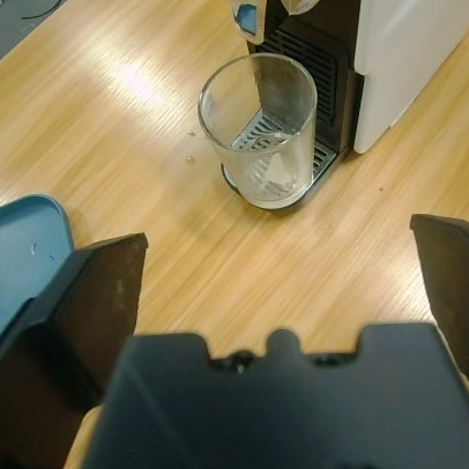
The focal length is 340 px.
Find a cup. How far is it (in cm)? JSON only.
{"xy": [273, 149], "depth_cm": 21.3}
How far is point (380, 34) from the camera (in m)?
0.19
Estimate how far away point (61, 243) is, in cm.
31.5
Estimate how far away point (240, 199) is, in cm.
31.1
